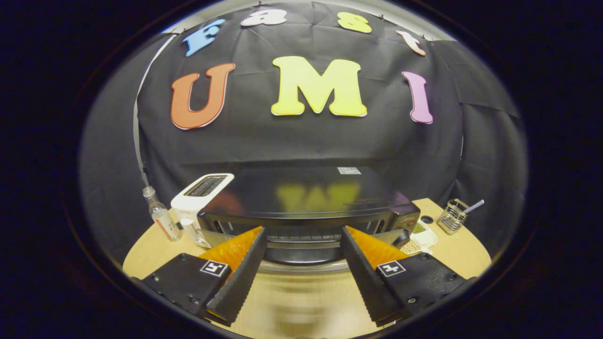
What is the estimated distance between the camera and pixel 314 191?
0.829ft

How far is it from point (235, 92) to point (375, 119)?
1.832ft

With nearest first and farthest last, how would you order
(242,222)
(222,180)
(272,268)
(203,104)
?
(242,222) < (272,268) < (222,180) < (203,104)

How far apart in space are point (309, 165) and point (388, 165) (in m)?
0.35

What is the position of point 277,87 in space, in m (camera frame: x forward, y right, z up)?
(0.476, -0.105, 0.363)

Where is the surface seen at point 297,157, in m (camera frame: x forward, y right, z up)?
(0.541, -0.031, 0.057)

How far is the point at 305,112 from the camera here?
20.17 inches

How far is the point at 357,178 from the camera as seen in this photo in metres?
0.31

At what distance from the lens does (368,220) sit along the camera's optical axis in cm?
17.7

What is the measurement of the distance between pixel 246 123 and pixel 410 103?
701 mm

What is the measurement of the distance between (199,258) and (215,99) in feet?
2.02

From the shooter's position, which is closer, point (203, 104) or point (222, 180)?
point (222, 180)

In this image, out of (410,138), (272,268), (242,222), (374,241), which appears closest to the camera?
(374,241)

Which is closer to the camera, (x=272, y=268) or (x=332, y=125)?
(x=272, y=268)

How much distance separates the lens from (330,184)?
27.7cm

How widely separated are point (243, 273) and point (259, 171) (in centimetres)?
32.0

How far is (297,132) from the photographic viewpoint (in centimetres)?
52.5

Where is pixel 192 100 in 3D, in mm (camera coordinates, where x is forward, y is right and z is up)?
(422, -472, 339)

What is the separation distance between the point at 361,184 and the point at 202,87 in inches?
27.44

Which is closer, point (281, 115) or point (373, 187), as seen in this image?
point (373, 187)

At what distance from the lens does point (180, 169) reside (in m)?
0.48

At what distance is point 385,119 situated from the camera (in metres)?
0.53

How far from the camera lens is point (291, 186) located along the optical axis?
27.3 cm
